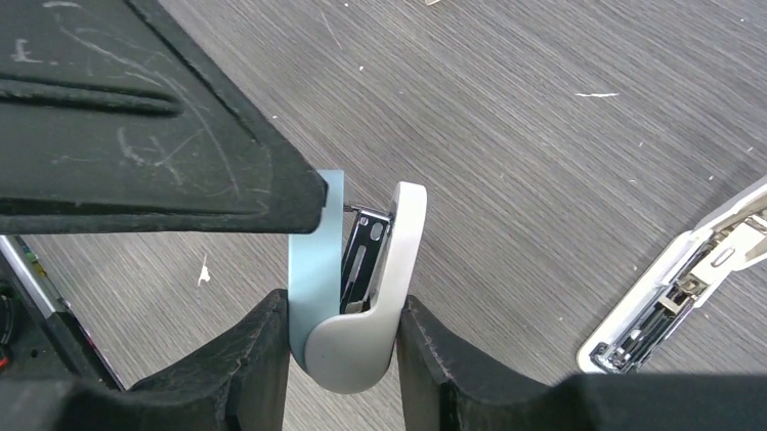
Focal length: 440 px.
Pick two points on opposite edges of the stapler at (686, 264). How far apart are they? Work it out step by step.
Actual span ~ 3.5 cm
Endpoints: (670, 244), (711, 295)
Span in pixels = sqrt((711 - 670)**2 + (295 - 244)**2) = 65 px
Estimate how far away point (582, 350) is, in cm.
25.3
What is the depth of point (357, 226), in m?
0.127
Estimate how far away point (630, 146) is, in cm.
27.4
